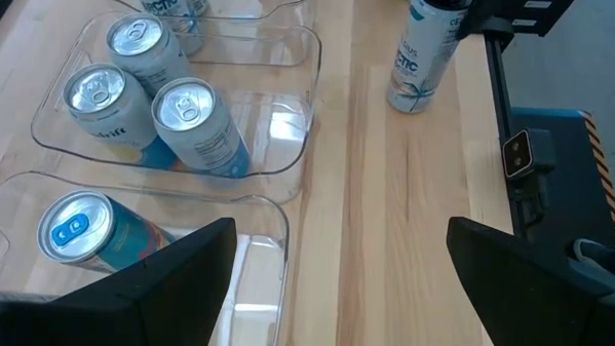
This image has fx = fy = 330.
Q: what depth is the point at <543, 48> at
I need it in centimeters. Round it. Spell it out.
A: One hundred fifty-four centimetres.
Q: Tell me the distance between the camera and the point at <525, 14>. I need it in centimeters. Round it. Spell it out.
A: Sixty-five centimetres.
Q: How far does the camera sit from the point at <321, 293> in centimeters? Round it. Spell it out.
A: Thirty-four centimetres.
